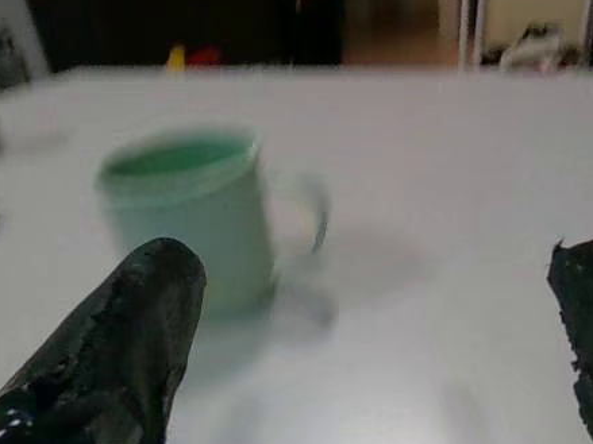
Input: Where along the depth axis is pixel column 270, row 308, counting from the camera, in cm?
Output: about 28.8 centimetres
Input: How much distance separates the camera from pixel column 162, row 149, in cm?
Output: about 30.6 centimetres
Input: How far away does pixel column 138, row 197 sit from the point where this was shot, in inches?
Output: about 9.6 inches
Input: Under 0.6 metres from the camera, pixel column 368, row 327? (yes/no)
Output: yes
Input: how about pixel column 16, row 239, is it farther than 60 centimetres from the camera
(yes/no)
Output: no
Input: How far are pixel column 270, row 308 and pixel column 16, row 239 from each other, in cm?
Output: about 21.9 centimetres
